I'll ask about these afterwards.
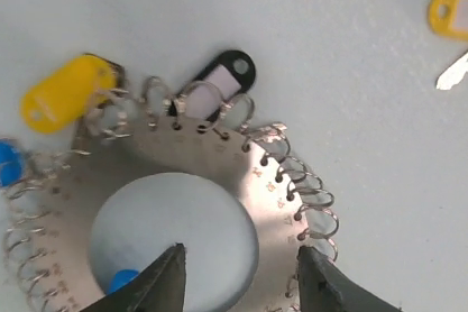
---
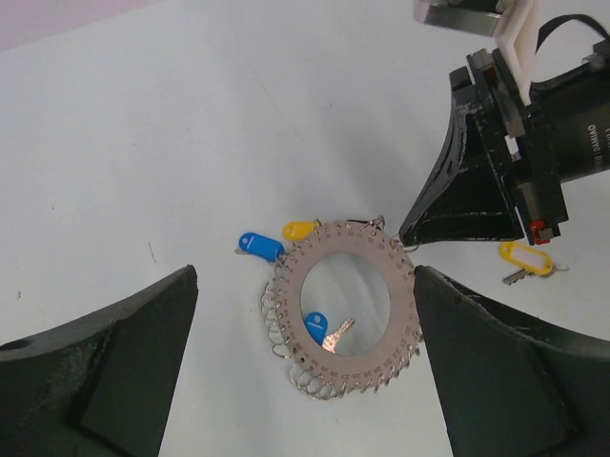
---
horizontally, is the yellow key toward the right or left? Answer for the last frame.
right
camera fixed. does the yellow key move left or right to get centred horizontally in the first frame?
right
